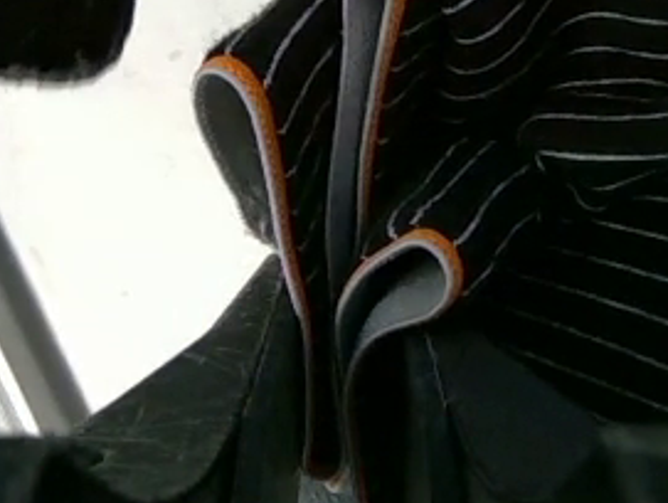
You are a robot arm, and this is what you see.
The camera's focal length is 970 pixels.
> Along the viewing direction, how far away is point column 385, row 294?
Roughly 4.4 in
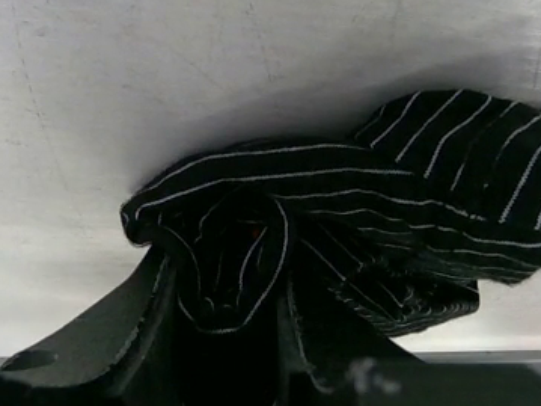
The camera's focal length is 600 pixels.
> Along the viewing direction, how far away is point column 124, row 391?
Roughly 2.9 in
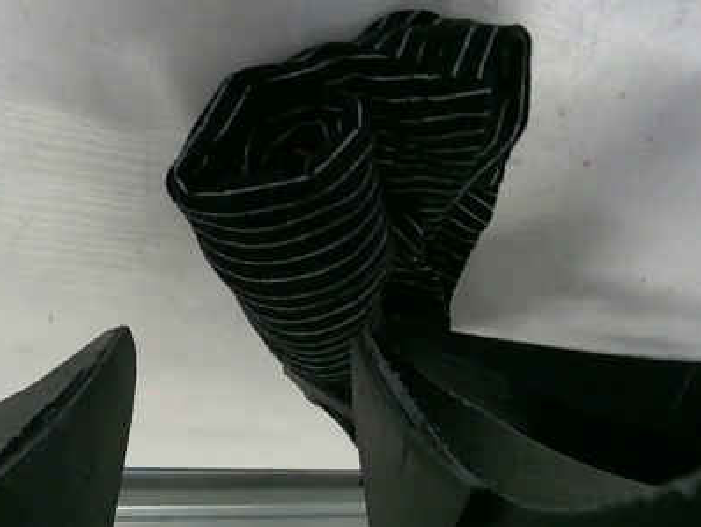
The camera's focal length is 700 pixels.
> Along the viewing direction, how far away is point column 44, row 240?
Roughly 7.8 in
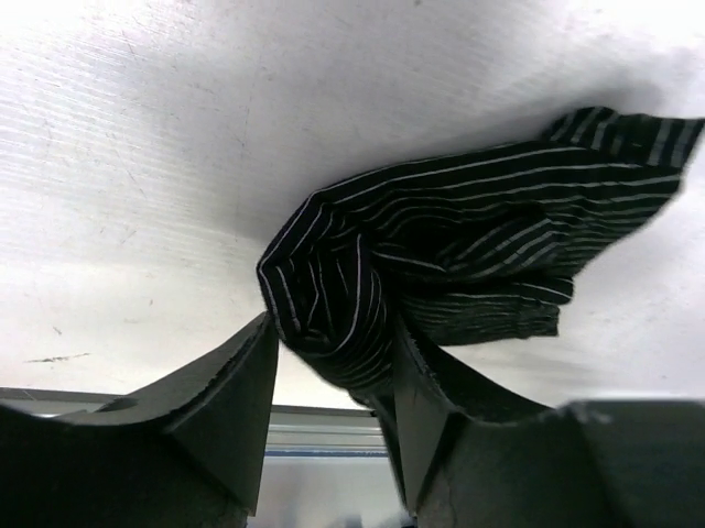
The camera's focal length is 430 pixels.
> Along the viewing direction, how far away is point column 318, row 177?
Roughly 5.5 in
